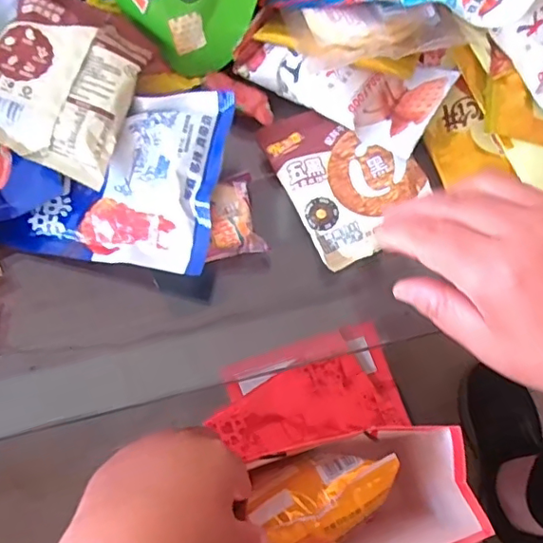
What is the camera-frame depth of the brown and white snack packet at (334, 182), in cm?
36.1
